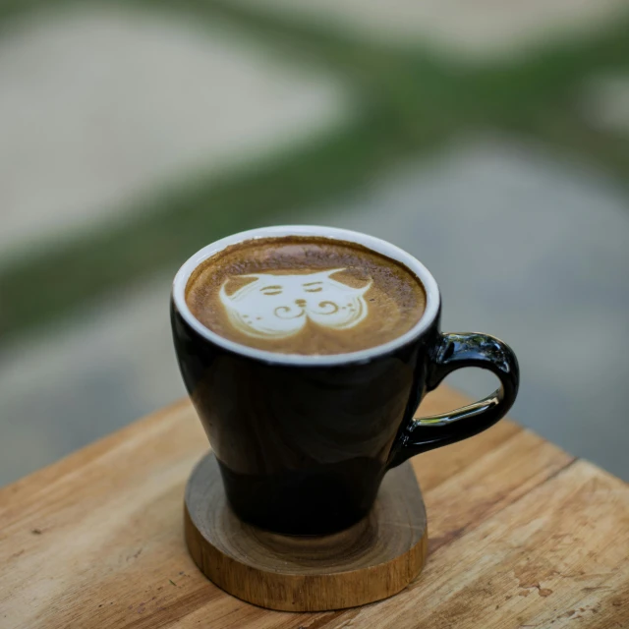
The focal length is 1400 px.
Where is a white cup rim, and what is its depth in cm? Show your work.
Pixel: (315, 233)
Opposite edges: (172, 290), (439, 298)
Size in the image = √((439 - 172)² + (298 - 290)²) = 267 px
Actual size ≈ 9.1 cm
Distance = focal length × actual size / size in the image = 1400 × 9.1 / 267 = 47.7 cm
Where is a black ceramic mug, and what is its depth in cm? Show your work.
Pixel: (327, 403)
Opposite edges: (203, 421), (516, 379)
Size in the image = √((516 - 203)² + (421 - 379)²) = 316 px
Actual size ≈ 10.4 cm
Distance = focal length × actual size / size in the image = 1400 × 10.4 / 316 = 46.1 cm
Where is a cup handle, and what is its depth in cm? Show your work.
Pixel: (470, 413)
Opposite edges: (393, 467), (502, 342)
Size in the image = √((502 - 393)² + (467 - 342)²) = 166 px
Actual size ≈ 5.7 cm
Distance = focal length × actual size / size in the image = 1400 × 5.7 / 166 = 48.1 cm
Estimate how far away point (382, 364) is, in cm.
44.6
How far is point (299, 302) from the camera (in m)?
0.48
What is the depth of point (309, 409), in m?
0.45
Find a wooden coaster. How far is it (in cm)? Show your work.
Pixel: (309, 557)
Opposite edges: (187, 543), (425, 551)
Size in the image = √((425 - 187)² + (551 - 543)²) = 238 px
Actual size ≈ 8.3 cm
Distance = focal length × actual size / size in the image = 1400 × 8.3 / 238 = 48.8 cm
